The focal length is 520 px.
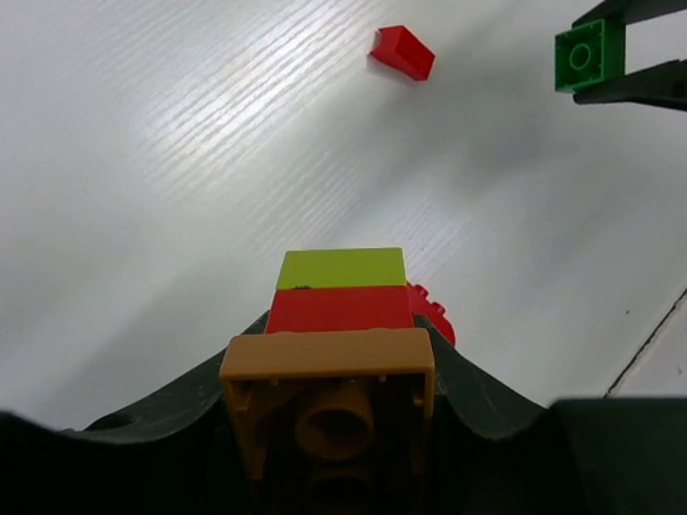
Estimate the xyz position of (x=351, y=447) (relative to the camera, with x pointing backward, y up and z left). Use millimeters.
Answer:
(-90, -33, -1)

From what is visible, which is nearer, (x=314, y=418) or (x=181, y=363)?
(x=314, y=418)

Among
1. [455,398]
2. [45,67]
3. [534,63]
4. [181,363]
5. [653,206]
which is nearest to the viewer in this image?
[455,398]

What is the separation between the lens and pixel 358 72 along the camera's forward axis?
0.952 feet

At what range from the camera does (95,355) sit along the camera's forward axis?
0.26m

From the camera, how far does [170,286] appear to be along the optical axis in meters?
0.27

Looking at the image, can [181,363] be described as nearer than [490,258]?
Yes

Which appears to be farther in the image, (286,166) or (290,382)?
(286,166)

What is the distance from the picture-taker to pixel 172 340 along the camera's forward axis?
26.9cm

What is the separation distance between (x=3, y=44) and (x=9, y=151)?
0.05 meters

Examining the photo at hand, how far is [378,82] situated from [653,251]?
258mm

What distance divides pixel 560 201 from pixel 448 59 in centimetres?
12.5

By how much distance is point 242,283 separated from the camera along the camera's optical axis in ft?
0.91

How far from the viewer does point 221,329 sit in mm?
277

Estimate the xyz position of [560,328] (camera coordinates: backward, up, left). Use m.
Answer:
(-0.363, -0.051, -0.154)

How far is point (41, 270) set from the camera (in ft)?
0.80

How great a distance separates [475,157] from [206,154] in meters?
0.16

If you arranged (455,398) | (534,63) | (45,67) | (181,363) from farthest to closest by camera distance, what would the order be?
(534,63) → (181,363) → (45,67) → (455,398)

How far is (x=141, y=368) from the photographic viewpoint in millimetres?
265

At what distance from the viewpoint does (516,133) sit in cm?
33.3

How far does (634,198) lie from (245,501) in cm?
38.0

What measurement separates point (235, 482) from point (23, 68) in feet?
0.74

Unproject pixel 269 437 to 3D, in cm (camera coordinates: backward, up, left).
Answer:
(-9.5, -3.3, 1.3)
